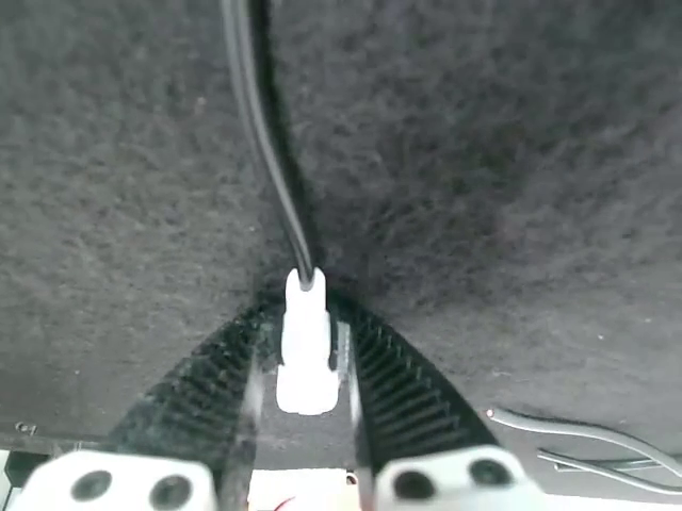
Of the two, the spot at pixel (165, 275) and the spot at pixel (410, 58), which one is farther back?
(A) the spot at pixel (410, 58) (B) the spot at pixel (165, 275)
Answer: B
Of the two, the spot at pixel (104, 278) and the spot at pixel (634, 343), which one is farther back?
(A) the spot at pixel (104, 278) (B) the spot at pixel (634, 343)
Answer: B
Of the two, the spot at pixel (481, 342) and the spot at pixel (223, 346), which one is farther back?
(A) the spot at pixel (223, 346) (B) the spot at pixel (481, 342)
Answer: B
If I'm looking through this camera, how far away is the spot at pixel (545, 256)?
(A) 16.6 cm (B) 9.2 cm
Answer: B
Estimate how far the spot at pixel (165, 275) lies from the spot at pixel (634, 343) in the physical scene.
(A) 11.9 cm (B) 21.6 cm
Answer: A
